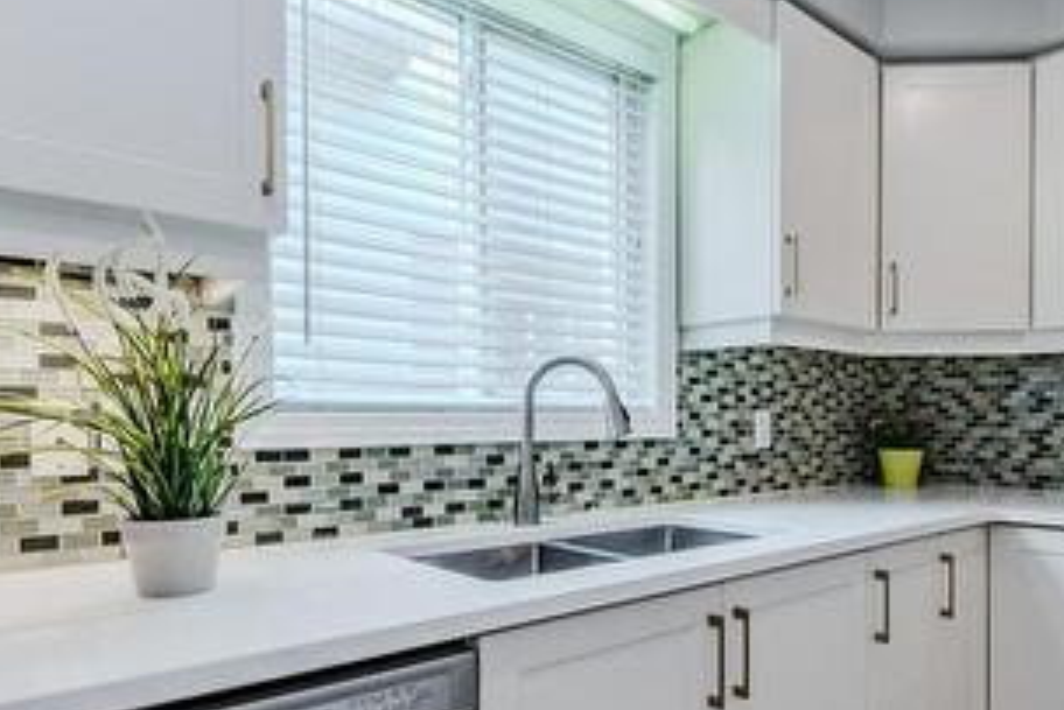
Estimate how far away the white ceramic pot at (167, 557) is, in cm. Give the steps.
Endpoints: (122, 541), (223, 541)
Actual span: about 13.3 cm
Apparent span = 223 - 122 = 101 px
Focal length: about 790 px
Distance = focal length * actual span / apparent span = 790 * 13.3 / 101 = 104.0 cm
